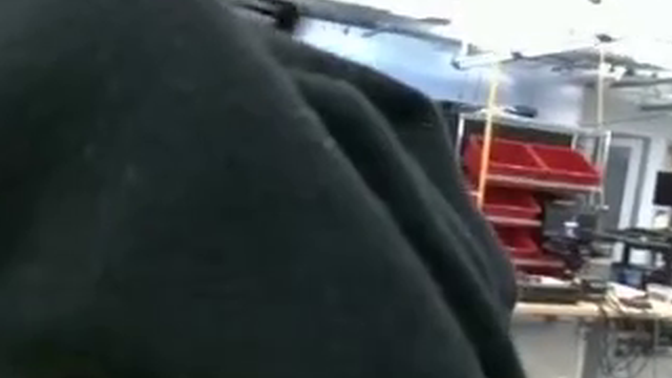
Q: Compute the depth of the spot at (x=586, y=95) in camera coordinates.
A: Roughly 574.0 centimeters.
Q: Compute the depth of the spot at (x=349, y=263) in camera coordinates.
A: Roughly 6.5 centimeters.
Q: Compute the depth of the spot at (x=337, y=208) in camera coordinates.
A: Roughly 6.6 centimeters.
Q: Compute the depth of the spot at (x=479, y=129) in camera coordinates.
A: Roughly 563.4 centimeters.
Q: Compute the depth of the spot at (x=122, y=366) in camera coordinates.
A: Roughly 6.4 centimeters.
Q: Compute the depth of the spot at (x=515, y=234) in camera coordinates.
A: Roughly 503.9 centimeters.
